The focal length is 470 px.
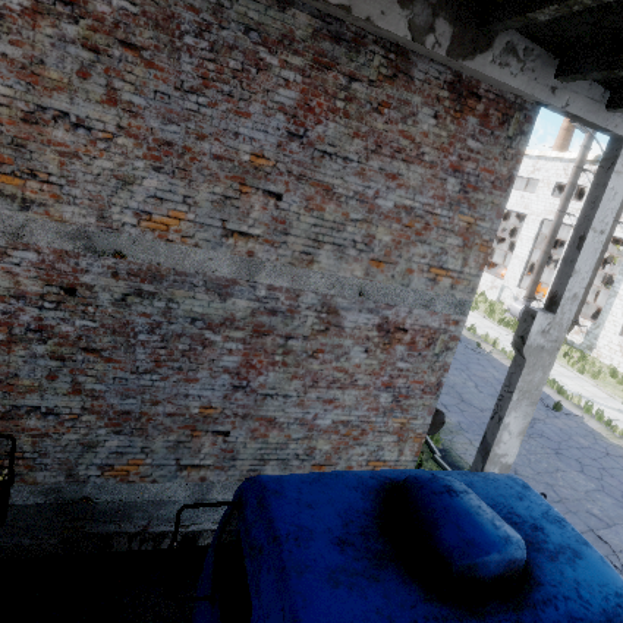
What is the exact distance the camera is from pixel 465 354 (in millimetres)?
20409

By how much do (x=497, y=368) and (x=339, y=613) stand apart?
18659 mm

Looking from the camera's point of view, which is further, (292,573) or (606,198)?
(606,198)

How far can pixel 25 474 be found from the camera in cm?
653

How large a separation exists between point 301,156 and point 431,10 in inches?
85.4

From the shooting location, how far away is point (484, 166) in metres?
6.61

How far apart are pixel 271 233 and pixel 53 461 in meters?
4.10

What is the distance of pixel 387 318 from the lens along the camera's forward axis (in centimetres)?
709

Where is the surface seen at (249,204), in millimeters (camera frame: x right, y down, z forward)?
(-735, -1339, 6011)

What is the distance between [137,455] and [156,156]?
4.01 meters

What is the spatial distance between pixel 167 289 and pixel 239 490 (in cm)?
312

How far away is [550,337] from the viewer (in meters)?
7.09

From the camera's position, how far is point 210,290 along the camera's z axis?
247 inches

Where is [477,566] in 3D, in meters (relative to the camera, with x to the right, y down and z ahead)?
(1.08, 1.66, 2.93)

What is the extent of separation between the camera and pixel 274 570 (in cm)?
290

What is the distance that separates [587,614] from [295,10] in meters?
6.32

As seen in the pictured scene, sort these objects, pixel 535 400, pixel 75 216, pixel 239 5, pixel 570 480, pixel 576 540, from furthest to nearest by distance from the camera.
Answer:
1. pixel 570 480
2. pixel 535 400
3. pixel 75 216
4. pixel 239 5
5. pixel 576 540

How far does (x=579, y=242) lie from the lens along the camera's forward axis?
671 cm

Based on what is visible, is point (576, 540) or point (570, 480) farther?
point (570, 480)

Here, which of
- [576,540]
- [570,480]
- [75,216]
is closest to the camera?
[576,540]

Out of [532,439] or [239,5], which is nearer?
[239,5]

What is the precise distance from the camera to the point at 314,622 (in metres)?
2.58

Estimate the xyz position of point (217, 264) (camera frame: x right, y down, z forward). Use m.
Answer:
(-1.16, -0.60, 6.18)
